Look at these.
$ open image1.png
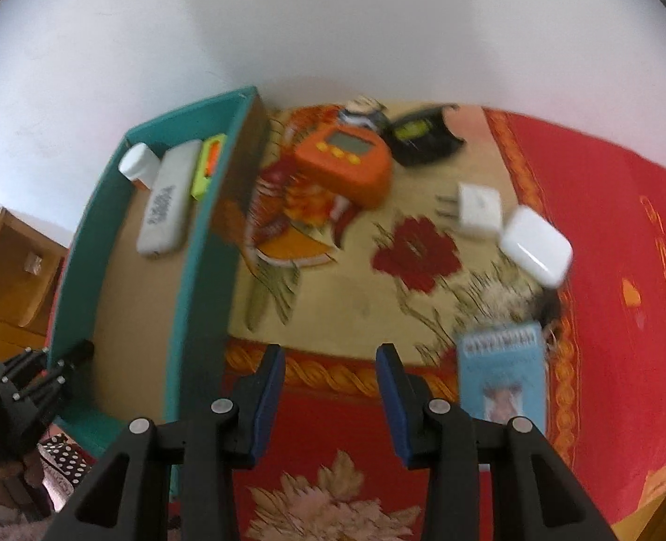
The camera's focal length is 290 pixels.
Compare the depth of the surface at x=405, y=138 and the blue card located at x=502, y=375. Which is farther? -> the surface at x=405, y=138
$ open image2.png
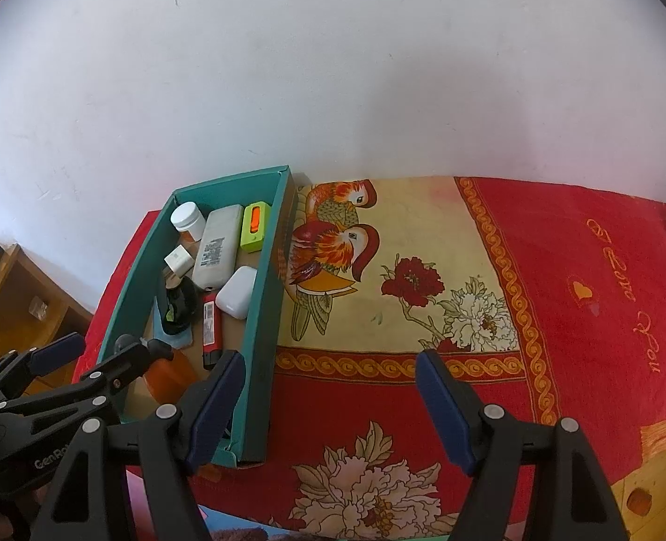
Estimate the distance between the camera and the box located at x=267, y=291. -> about 0.245 m
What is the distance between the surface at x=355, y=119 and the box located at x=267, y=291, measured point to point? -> about 0.226 m
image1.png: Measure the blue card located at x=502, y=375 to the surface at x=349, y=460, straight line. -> about 0.105 m
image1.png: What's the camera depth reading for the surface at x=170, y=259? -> about 0.225 m
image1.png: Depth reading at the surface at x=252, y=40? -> about 0.193 m
